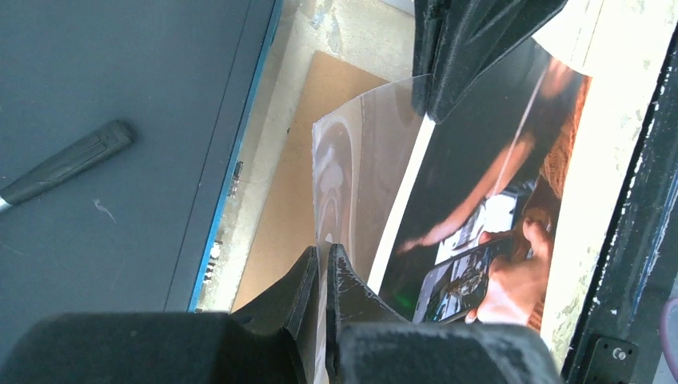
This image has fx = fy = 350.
By how much, and which way, is the spot seen at (68, 159) off to the side of the gripper? Round it. Write numbers in words.
left seventeen centimetres
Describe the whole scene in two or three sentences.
Black gripper fingers reach in from the bottom and top of the view, around a clear, flexible plastic sheet with a white strip along it. Beneath it are a brown flat piece and a glossy printed picture showing hands holding a phone-like device, all on a worn, pale surface. On the left is a dark gray flat item with a blue edge and a dark-handled object lying on it.
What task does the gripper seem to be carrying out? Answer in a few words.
Handling a clear plastic sheet
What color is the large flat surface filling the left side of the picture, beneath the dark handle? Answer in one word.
Gray
Along the approach direction, how far is the spot seen at (68, 159) past the fingertips? Round it. Write numbers in words.
eight centimetres
